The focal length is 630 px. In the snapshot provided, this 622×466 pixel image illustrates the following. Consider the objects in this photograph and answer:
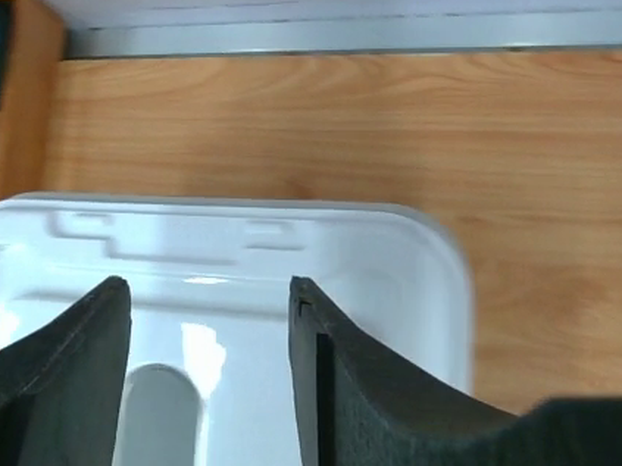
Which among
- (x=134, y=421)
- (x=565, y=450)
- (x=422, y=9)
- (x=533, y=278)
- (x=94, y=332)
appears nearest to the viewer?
(x=565, y=450)

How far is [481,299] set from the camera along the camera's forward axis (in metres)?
0.373

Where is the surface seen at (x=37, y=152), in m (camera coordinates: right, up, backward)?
(-0.191, 0.056, -0.421)

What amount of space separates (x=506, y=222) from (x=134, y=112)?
25.0 cm

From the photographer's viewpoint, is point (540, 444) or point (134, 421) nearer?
point (540, 444)

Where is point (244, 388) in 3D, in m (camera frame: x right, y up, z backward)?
(-0.025, -0.057, -0.232)

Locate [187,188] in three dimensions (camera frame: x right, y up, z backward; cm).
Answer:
(-8.2, 2.9, -41.2)

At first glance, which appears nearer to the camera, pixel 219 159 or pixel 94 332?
pixel 94 332

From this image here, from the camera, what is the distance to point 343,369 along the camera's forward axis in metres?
0.091

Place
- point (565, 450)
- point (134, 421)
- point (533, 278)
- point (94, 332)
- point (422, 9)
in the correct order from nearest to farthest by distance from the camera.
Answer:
point (565, 450)
point (94, 332)
point (134, 421)
point (533, 278)
point (422, 9)

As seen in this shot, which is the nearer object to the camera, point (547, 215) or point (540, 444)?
point (540, 444)

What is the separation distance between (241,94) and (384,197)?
11.6cm

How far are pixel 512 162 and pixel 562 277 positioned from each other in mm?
70

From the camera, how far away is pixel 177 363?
23.7cm

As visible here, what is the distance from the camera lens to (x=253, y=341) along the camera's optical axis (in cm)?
23.3

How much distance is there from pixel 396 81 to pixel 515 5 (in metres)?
0.081

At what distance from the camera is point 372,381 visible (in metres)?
0.087

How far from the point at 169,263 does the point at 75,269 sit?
4.1cm

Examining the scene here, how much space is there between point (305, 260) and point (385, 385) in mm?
147

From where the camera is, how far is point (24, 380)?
0.268 ft

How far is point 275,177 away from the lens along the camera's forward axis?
402 millimetres

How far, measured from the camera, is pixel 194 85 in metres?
0.419

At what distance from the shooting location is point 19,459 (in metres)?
0.067
